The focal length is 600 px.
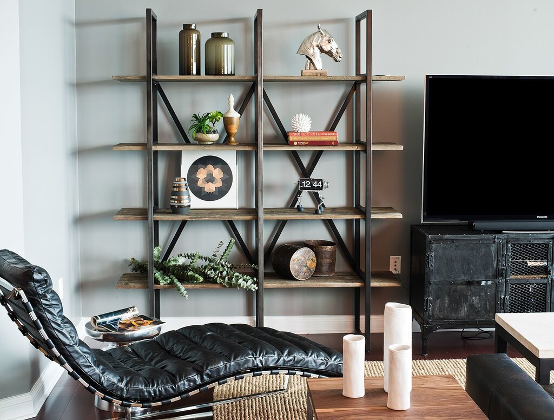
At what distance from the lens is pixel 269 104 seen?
3949 mm

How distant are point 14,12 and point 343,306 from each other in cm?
267

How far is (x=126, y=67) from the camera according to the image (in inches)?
154

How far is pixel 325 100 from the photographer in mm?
4000

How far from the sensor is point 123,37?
153 inches

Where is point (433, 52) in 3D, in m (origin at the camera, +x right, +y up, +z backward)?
(1.02, 1.03, -3.96)

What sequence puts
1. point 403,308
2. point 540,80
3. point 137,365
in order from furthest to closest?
point 540,80 → point 137,365 → point 403,308

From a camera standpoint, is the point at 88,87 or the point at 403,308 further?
the point at 88,87

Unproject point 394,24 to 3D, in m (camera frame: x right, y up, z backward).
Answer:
(0.77, 1.21, -3.93)

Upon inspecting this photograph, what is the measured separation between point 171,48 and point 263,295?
5.63ft

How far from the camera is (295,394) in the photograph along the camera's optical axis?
3029 mm

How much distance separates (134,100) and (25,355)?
1.78 metres

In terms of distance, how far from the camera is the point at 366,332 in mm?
3818

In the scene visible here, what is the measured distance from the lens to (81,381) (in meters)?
2.33

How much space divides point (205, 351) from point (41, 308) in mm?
756

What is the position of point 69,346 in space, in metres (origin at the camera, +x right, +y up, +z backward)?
(-0.78, -0.51, -2.28)

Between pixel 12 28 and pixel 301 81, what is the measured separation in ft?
5.89

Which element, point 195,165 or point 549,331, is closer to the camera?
point 549,331

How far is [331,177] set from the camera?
13.3ft

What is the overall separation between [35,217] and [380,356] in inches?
83.9

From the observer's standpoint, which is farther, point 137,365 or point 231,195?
point 231,195

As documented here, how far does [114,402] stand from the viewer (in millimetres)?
2369

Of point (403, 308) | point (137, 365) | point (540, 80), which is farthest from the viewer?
point (540, 80)
